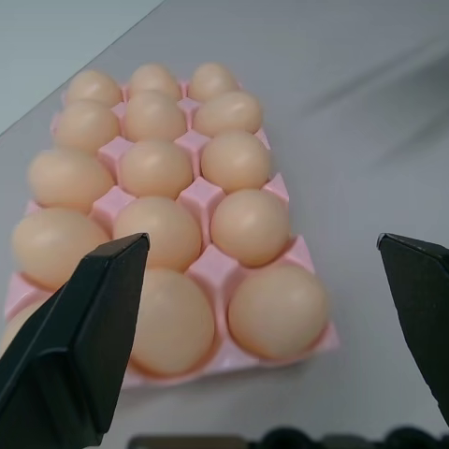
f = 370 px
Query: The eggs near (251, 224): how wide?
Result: approx. 3.9cm
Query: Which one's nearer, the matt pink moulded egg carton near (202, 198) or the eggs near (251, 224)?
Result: the eggs
